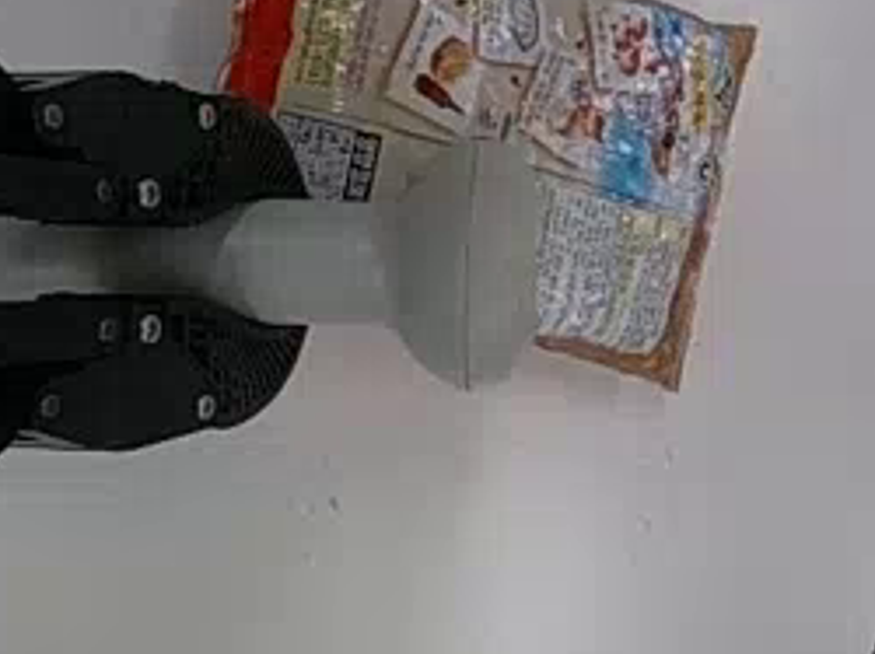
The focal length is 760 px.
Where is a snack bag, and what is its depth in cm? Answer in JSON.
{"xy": [435, 36], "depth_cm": 26.4}
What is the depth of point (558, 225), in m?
0.291
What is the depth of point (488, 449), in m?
0.335
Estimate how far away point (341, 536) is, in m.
0.306
